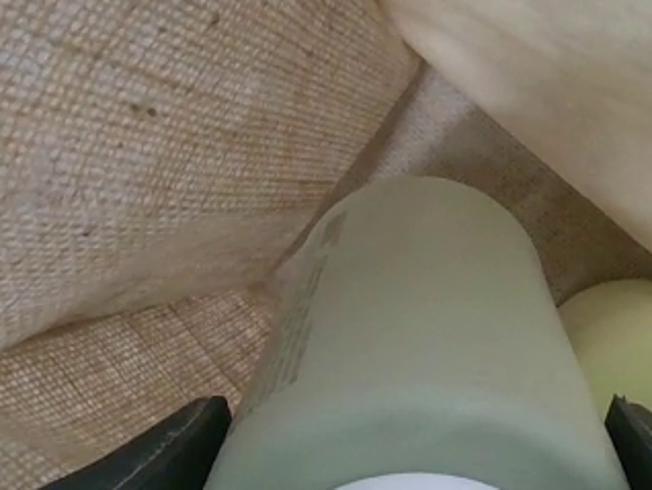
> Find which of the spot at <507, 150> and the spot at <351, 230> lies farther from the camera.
The spot at <507, 150> is farther.
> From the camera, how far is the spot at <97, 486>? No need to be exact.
Roughly 0.10 m from the viewpoint.
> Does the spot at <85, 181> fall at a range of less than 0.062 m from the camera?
Nope
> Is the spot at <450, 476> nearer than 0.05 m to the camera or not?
Nope
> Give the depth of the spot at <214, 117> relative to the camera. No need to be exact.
The camera is 0.17 m from the spot at <214, 117>.
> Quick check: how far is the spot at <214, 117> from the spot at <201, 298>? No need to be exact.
Roughly 0.11 m in a straight line.
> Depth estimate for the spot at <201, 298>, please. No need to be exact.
0.27 m or so.
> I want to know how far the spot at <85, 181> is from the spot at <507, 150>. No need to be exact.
~0.18 m
